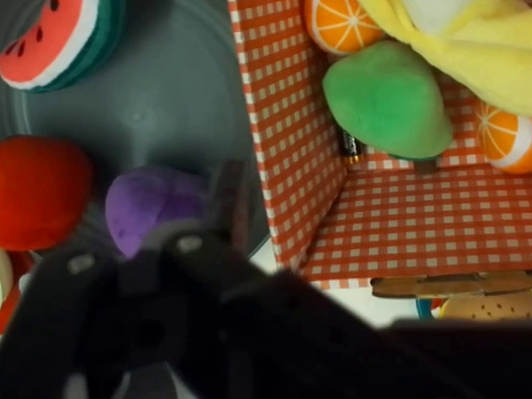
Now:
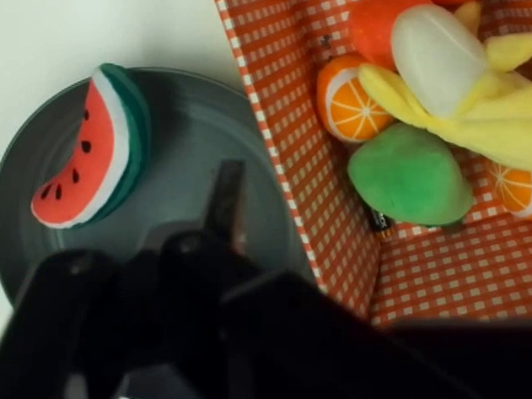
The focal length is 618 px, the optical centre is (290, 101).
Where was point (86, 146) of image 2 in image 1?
[54, 4]
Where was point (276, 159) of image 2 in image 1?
[241, 47]
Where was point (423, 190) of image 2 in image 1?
[395, 112]
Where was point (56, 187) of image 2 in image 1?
[20, 45]
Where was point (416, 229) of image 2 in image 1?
[388, 162]
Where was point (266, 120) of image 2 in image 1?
[236, 1]
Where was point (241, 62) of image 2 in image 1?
out of view
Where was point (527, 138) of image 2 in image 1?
[518, 73]
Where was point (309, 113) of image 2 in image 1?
[293, 12]
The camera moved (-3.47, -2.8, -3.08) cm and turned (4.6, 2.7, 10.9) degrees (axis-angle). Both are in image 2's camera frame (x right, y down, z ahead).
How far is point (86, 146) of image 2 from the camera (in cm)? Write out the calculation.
In image 1: (54, 4)
Lens distortion: small
Corrected for the turn = (54, 4) rotated by (-4.6, -2.7, -10.9) degrees = (12, 102)
Parallax in x = 12 - 86 = -74 px
Pixels from centre = 12 - 290 = -278 px
Depth = (focal length * move right - pixels from centre * move ahead) / parallax = (618 * (-3.47) - (-278) * (-3.08)) / (-74) = (-2144.46 - 856.24) / (-74) = -3000.7 / (-74) = 40.5 cm
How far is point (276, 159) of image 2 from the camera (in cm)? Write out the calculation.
In image 1: (241, 47)
Lens distortion: small
Corrected for the turn = (241, 47) rotated by (-4.6, -2.7, -10.9) degrees = (207, 109)
Parallax in x = 207 - 276 = -69 px
Pixels from centre = 207 - 290 = -83 px
Depth = (focal length * move right - pixels from centre * move ahead) / parallax = (618 * (-3.47) - (-83) * (-3.08)) / (-69) = (-2144.46 - 255.64) / (-69) = -2400.1 / (-69) = 34.8 cm
